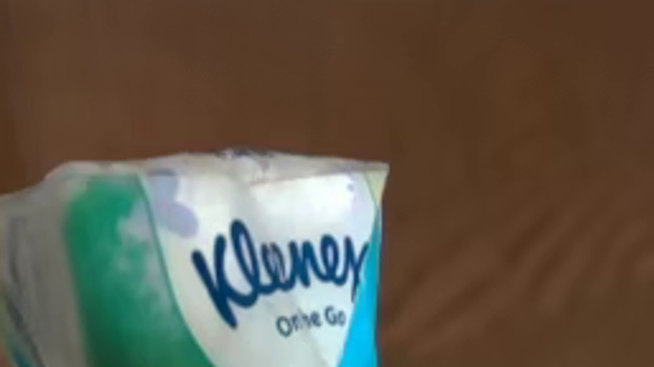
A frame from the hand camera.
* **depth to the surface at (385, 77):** 38cm
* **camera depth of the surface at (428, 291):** 37cm
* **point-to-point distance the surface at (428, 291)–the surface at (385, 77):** 10cm
